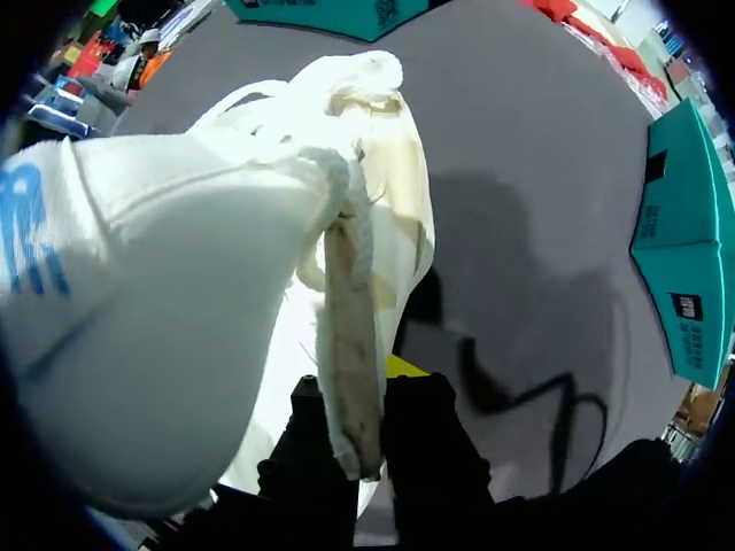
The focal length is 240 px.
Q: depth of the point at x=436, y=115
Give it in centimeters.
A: 19.5 centimeters
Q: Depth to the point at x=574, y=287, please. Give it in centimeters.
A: 17.3 centimeters
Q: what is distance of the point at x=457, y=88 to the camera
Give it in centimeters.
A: 19.1 centimeters
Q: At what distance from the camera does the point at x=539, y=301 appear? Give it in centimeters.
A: 17.9 centimeters
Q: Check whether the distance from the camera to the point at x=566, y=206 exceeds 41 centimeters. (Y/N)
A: N
